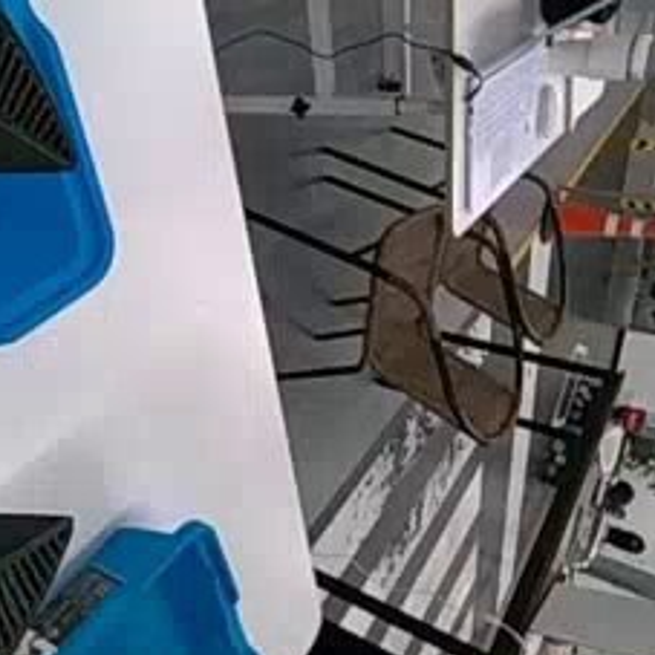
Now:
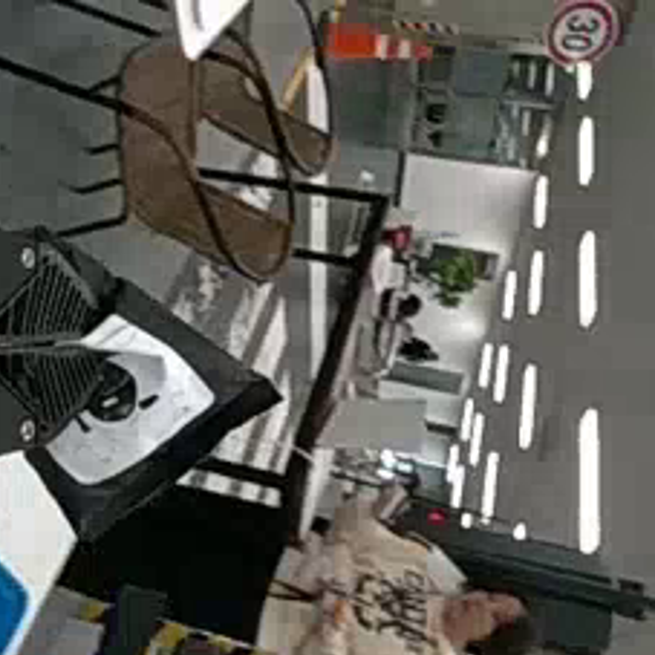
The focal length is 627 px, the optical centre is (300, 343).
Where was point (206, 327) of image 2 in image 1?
[402, 481]
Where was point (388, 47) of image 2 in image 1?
[617, 226]
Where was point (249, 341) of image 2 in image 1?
[443, 504]
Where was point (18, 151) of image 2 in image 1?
[276, 299]
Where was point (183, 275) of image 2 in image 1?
[391, 426]
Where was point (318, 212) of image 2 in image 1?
[529, 380]
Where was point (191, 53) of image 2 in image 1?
[458, 231]
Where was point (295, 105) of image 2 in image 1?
[516, 275]
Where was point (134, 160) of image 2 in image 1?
[379, 316]
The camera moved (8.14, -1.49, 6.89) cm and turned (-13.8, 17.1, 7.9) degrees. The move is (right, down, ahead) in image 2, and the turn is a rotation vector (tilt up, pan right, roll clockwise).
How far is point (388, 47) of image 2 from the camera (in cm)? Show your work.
Same point in image 1: (617, 226)
Lens distortion: small
Without the rotation = (617, 226) rotated by (13.8, -17.1, -7.9) degrees = (395, 48)
Disparity in x = 395 - 388 = 7 px, too small to triangulate
Depth by eye ≈ 439.6 cm
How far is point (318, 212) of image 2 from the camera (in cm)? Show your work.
Same point in image 1: (529, 380)
Lens distortion: small
Without the rotation = (529, 380) rotated by (13.8, -17.1, -7.9) degrees = (327, 211)
Disparity in x = 327 - 318 = 9 px, too small to triangulate
Depth by eye ≈ 577.1 cm
